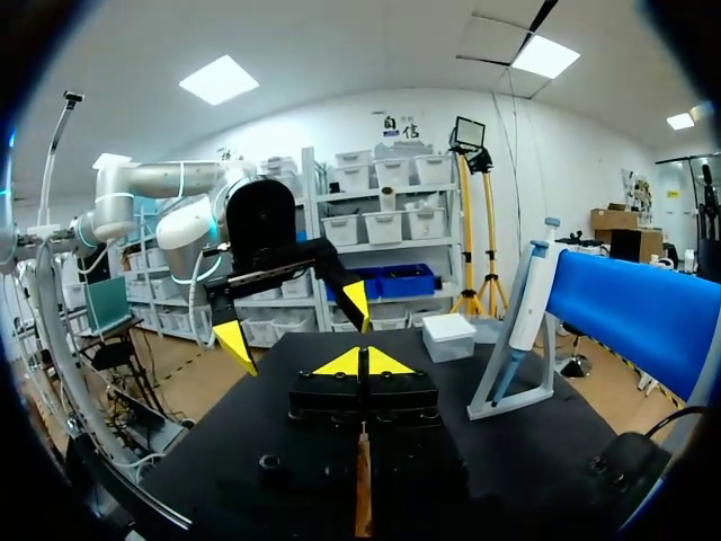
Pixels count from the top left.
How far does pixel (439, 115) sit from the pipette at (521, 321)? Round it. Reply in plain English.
A straight line from the pipette at (521, 321) to pixel (439, 115) would be 257 cm long.

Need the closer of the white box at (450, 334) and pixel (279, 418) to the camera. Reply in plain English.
For the white box at (450, 334) versus pixel (279, 418), closer to the camera is pixel (279, 418).

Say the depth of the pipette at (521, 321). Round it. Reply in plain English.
The pipette at (521, 321) is at a depth of 21 cm.

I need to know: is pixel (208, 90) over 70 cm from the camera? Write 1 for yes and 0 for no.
1

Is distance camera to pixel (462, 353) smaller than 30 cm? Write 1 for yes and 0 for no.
0

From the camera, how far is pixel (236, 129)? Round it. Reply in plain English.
Seen from the camera, pixel (236, 129) lies at a depth of 233 cm.

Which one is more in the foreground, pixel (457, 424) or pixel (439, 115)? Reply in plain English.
Out of pixel (457, 424) and pixel (439, 115), closest to the camera is pixel (457, 424).

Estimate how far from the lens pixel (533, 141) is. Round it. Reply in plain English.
The z-distance from the camera to pixel (533, 141) is 198 cm.

